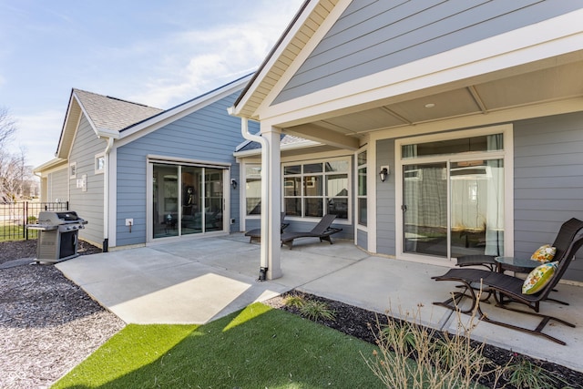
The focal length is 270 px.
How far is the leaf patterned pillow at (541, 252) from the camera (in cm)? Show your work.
Edge pixels: (531, 254), (555, 254)
True size ≈ 32.1 cm
Size in pixels = 555 - 531 = 24 px
Distance from the camera = focal length × true size / size in pixels = 270 × 32.1 / 24 = 361.1 cm
